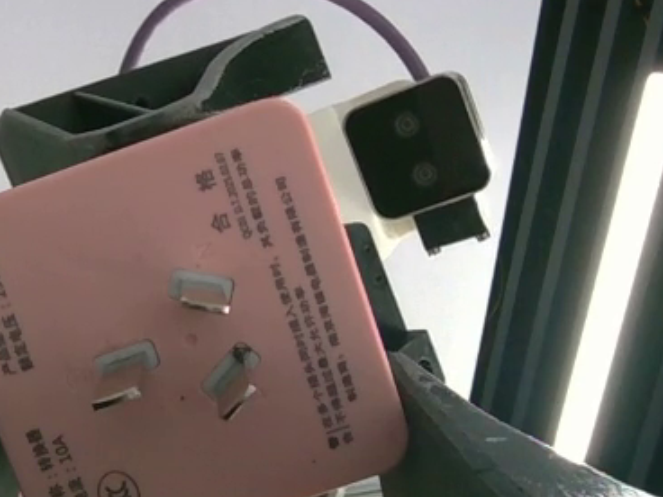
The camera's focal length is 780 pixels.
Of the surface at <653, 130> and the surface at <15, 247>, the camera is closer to the surface at <15, 247>.
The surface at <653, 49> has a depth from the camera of 2.74 meters.
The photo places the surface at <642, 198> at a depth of 2.49 meters.
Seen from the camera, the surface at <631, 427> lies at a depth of 2.56 meters.
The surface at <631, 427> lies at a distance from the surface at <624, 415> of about 0.06 meters.
